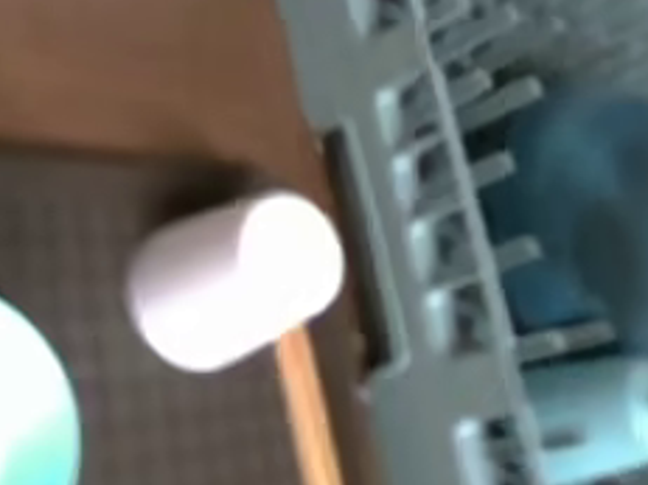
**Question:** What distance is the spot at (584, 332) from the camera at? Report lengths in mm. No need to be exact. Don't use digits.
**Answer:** Five hundred forty-nine millimetres

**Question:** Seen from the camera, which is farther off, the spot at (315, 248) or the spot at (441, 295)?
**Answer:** The spot at (441, 295)

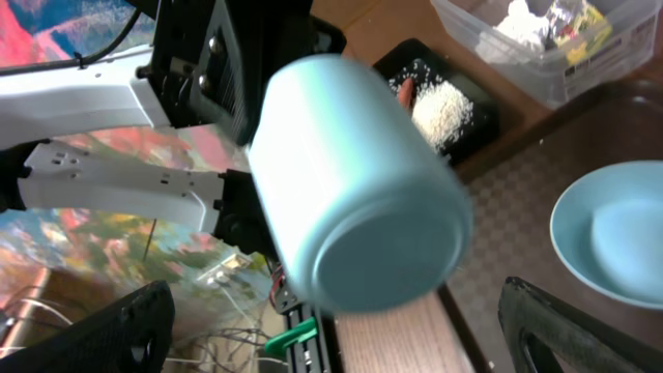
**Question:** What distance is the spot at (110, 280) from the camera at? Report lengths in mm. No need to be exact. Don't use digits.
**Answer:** One thousand three hundred eighty-one millimetres

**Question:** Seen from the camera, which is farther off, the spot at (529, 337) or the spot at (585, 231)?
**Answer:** The spot at (585, 231)

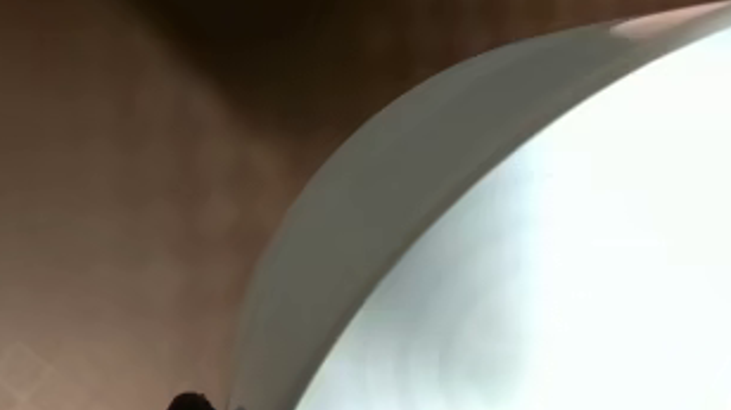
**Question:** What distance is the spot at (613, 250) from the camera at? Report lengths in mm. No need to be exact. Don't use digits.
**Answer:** One hundred twenty-seven millimetres

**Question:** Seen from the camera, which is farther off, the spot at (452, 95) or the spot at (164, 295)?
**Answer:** The spot at (164, 295)

